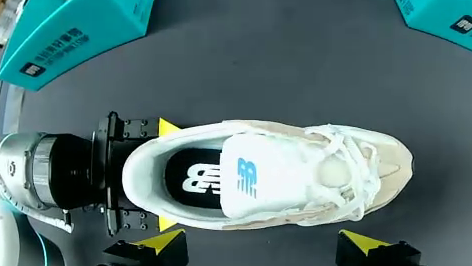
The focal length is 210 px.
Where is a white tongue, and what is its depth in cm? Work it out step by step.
Location: (267, 171)
Opposite edges: (276, 137), (288, 207)
Apparent size = √((288 − 276)² + (207 − 137)²) = 71 px
True size ≈ 5.1 cm
Distance from the camera = focal length × true size / apparent size = 210 × 5.1 / 71 = 15.1 cm
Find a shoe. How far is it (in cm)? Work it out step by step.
Location: (227, 175)
Opposite edges: (267, 122), (267, 226)
Apparent size = 226 − 122 = 104 px
True size ≈ 7.5 cm
Distance from the camera = focal length × true size / apparent size = 210 × 7.5 / 104 = 15.1 cm
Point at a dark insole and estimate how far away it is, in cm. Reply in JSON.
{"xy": [192, 171], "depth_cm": 20.2}
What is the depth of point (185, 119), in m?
0.246
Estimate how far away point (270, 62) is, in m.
0.245
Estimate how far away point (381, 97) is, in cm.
24.3
